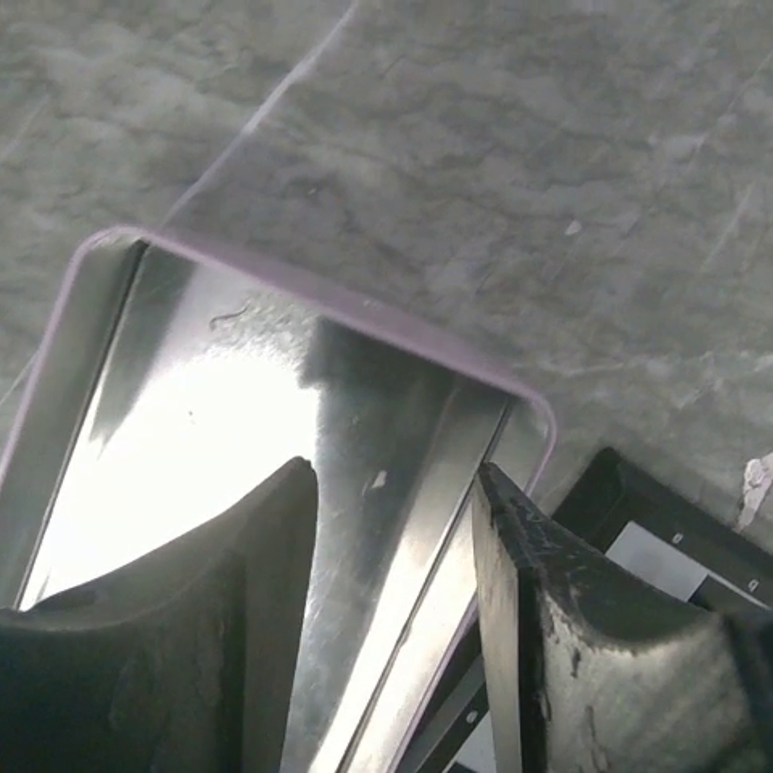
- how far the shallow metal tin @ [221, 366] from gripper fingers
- 78mm
